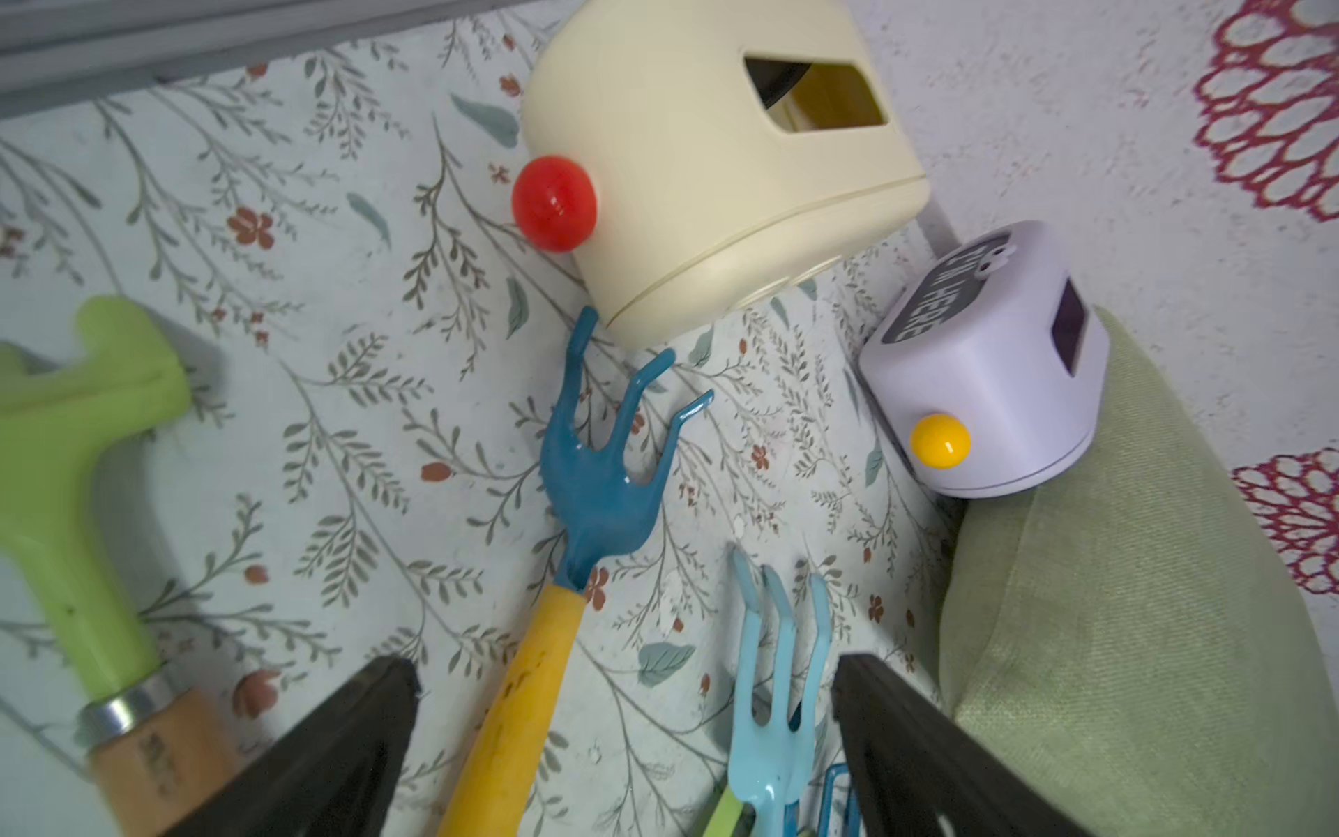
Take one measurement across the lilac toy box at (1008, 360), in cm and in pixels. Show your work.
True size ≈ 16.1 cm
Endpoints: (888, 423), (1095, 315)
Size in the image = √((1095 − 888)² + (423 − 315)²) = 233 px
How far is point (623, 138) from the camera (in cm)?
15.4
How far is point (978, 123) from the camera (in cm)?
40.1
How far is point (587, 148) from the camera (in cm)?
16.1
